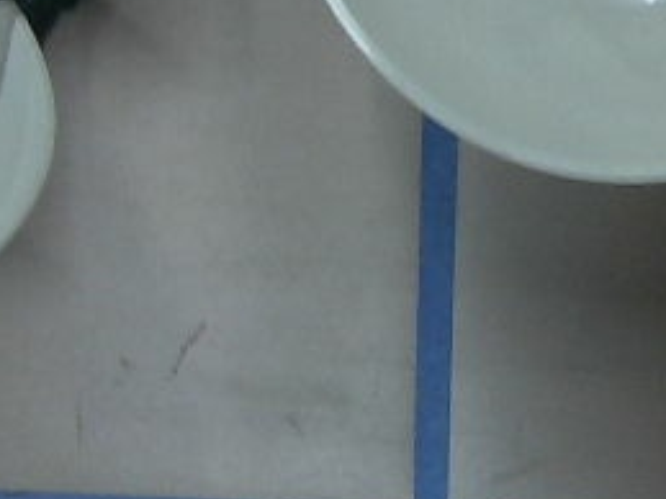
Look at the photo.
Question: Estimate depth: the point at (14, 266). [cm] Answer in a sentence.
Answer: Looking through the camera, the point at (14, 266) is about 37.2 centimeters away.

Question: The point at (484, 189) is how far from the camera? [cm] Answer in a sentence.
Answer: In camera coordinates, the point at (484, 189) has a depth of 34.6 centimeters.

Question: Work out how far the point at (505, 304) is from the camera's viewpoint. [cm] Answer in a sentence.
Answer: As far as I can tell, the point at (505, 304) is 35.5 centimeters from the camera.

Question: At what distance from the camera does the point at (289, 489) appear? [cm] Answer in a sentence.
Answer: From where the picture was taken, the point at (289, 489) is about 37.9 centimeters away.

Question: The point at (276, 52) is less than 17 centimeters from camera, true? (yes/no)
Answer: No

Question: If I'm looking through this camera, how far away is the point at (420, 304)? [cm] Answer in a sentence.
Answer: From the lens, the point at (420, 304) is about 35.8 centimeters away.

